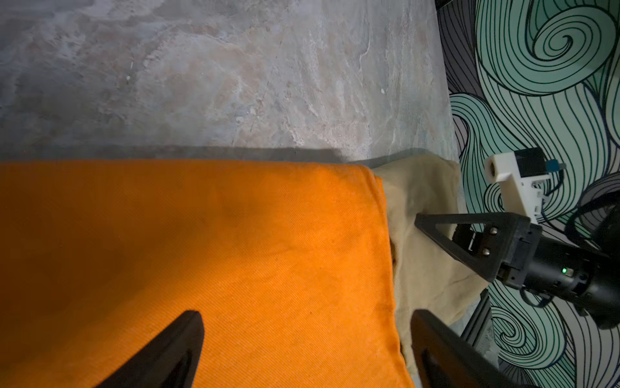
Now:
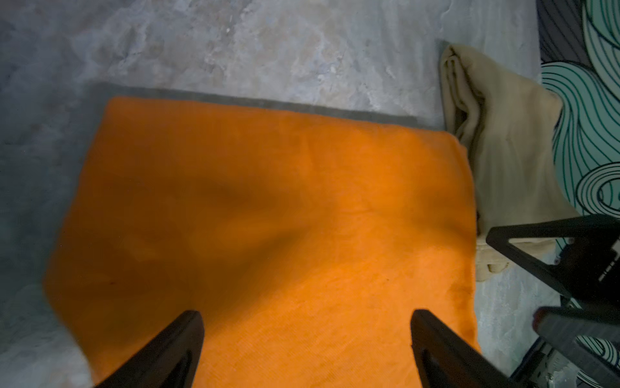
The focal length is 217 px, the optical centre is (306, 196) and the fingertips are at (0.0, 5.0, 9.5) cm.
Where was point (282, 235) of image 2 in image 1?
[190, 291]
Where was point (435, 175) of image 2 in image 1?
[352, 206]
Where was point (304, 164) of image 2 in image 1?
[214, 213]
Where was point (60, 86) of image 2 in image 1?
out of view
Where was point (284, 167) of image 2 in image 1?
[191, 219]
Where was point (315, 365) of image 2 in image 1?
out of view
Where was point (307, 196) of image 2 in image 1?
[219, 245]
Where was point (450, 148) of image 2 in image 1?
[365, 180]
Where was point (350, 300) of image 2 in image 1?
[272, 341]
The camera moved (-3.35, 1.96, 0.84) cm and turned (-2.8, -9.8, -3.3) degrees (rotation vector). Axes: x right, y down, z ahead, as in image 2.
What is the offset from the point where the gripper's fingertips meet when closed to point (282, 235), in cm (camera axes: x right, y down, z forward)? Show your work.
Same point in image 1: (190, 291)
Lens distortion: small
Without the rotation = (190, 291) rotated by (2.8, 9.8, 3.3) degrees = (231, 267)
Disparity in x = 231 − 282 = -51 px
Pixels from centre = 231 − 306 = -75 px
Depth = (focal length × move right − pixels from centre × move ahead) / disparity = (217 × (-3.35) − (-75) × 0.84) / (-51) = (-726.95 − (-63)) / (-51) = -663.95 / (-51) = 13.0 cm
Right of the camera = (x − centre x) × depth / focal length = (282 − 306) × 13.0 / 217 = -1.4 cm
Down from the camera = (y − centre y) × depth / focal length = (235 − 196) × 13.0 / 217 = 2.3 cm
From the fingertips = (right, down, depth) − fingertips = (-1.4, 2.3, 13.0) − (0.0, 5.0, 9.5) = (-1.4, -2.7, 3.5) cm
Between the fingers? no
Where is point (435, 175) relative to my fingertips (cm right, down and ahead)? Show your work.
Same point in image 1: (352, 206)
Lens distortion: small
Without the rotation = (352, 206) rotated by (2.8, 9.8, 3.3) degrees = (392, 199)
Disparity in x = 392 − 435 = -43 px
Pixels from centre = 392 − 306 = 86 px
Depth = (focal length × move right − pixels from centre × move ahead) / disparity = (217 × (-3.35) − 86 × 0.84) / (-43) = (-726.95 − 72.24) / (-43) = -799.19 / (-43) = 18.6 cm
Right of the camera = (x − centre x) × depth / focal length = (435 − 306) × 18.6 / 217 = 11.1 cm
Down from the camera = (y − centre y) × depth / focal length = (175 − 196) × 18.6 / 217 = -1.8 cm
From the fingertips = (right, down, depth) − fingertips = (11.1, -1.8, 18.6) − (0.0, 5.0, 9.5) = (11.1, -6.8, 9.1) cm
Between the fingers? no
